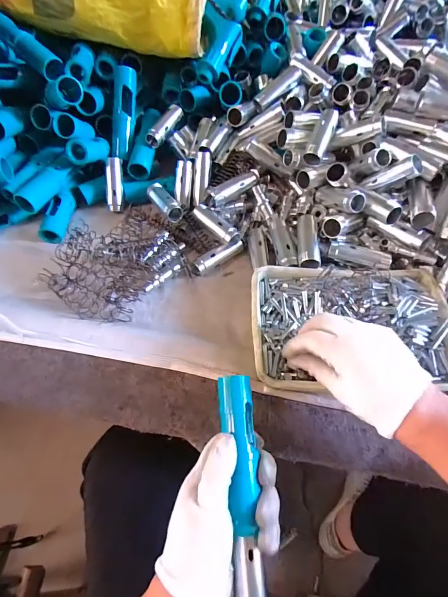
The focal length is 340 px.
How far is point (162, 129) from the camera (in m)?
0.46
